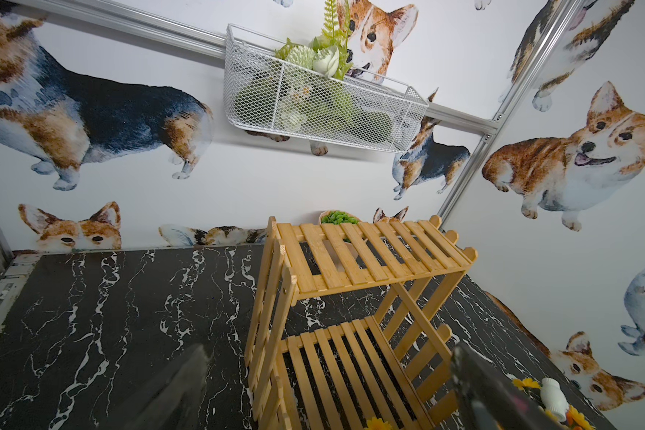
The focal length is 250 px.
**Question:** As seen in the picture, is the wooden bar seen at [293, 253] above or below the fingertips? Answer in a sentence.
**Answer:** The wooden bar seen at [293, 253] appears above the fingertips in the picture.

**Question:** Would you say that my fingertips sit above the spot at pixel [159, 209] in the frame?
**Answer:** No.

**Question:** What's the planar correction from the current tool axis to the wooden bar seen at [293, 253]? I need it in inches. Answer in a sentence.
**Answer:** To center the wooden bar seen at [293, 253] on the tool axis, the gripper moves 1.5 in left and 2.7 in down.

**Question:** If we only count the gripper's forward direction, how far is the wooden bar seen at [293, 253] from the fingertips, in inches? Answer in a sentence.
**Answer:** The along-axis distance from the fingertips to the wooden bar seen at [293, 253] works out to 6.5 in.

